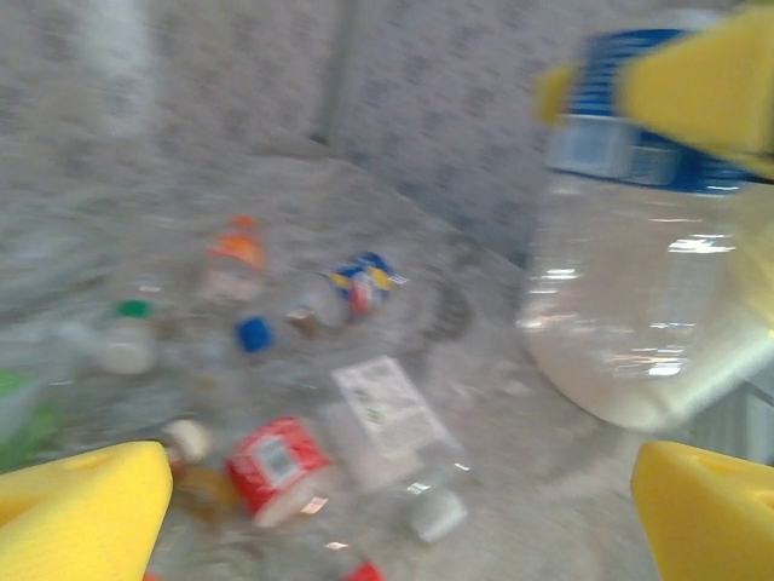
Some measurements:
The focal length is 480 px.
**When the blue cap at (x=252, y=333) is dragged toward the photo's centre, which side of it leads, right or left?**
right

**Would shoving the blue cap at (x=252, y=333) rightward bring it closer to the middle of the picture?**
yes

